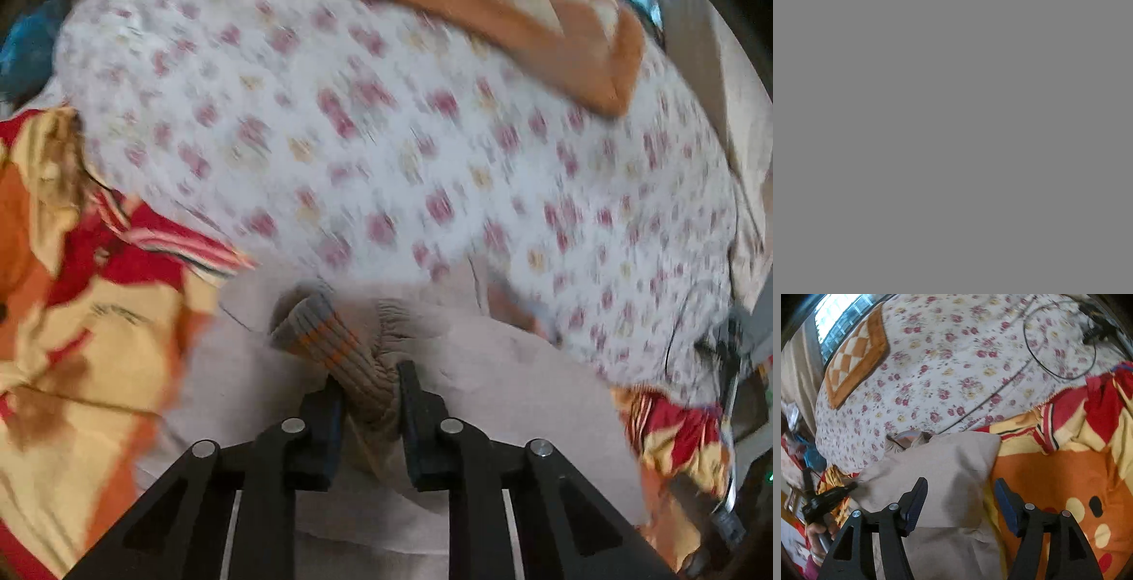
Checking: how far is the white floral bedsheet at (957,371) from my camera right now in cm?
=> 29.5 cm
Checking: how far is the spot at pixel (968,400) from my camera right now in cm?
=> 30.1 cm
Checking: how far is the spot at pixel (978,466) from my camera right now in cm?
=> 22.3 cm
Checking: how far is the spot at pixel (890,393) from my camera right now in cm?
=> 35.7 cm
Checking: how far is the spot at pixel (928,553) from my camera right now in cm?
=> 14.8 cm
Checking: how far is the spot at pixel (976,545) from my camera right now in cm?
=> 13.9 cm
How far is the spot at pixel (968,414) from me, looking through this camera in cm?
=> 31.3 cm
